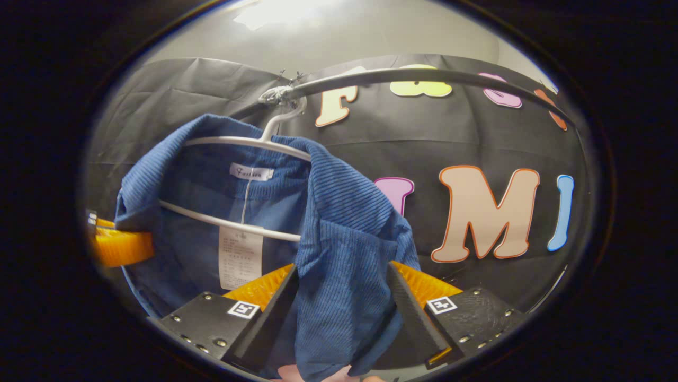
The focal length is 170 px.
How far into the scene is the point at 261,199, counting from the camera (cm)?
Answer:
15.8
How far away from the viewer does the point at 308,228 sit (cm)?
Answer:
14.2
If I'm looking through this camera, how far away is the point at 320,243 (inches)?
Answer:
5.5
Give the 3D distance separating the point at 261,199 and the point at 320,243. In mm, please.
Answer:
78
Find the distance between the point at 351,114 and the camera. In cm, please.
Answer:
58.9
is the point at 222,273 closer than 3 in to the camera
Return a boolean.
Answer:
false
